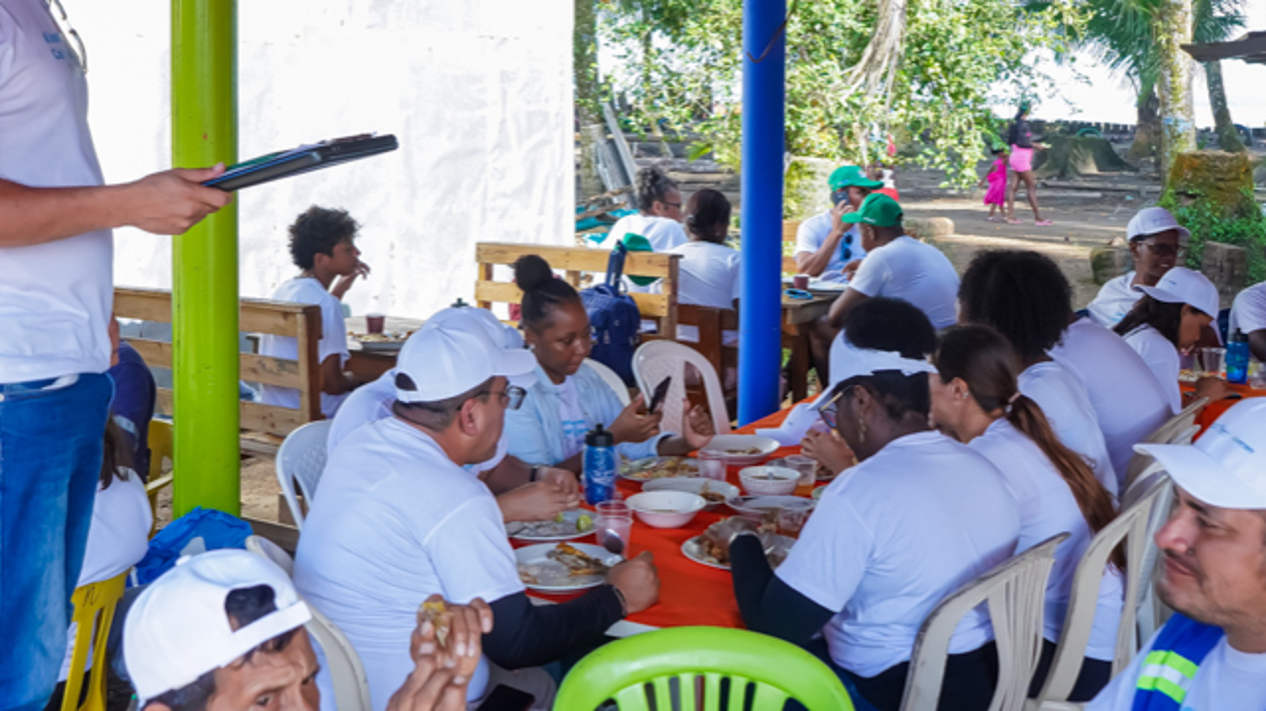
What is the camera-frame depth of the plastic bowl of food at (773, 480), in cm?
407.4
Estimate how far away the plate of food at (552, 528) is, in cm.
375.2
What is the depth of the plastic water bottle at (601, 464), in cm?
407.4
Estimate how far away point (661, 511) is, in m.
3.760
